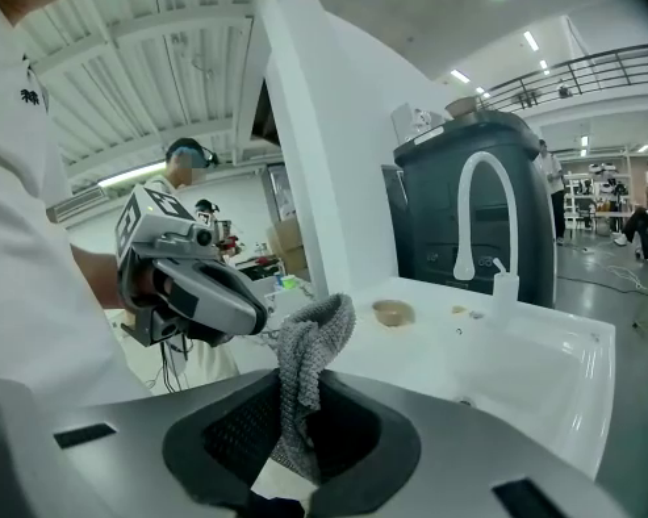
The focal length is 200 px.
Q1. Tell me if the surface at x=397, y=193 is beyond 80 inches from the camera.
A1. nope

Q2. Tell me if the surface at x=134, y=133 is beyond 40 inches from the camera.
A2. yep

Q3. Tell me if the surface at x=304, y=205 is beyond 100 inches from the camera.
A3. nope

Q4. Tell me if the surface at x=163, y=321 is beyond 3.8 inches from the camera.
A4. yep

Q5. Tell me if the surface at x=409, y=312 is beyond 50 inches from the camera.
A5. nope

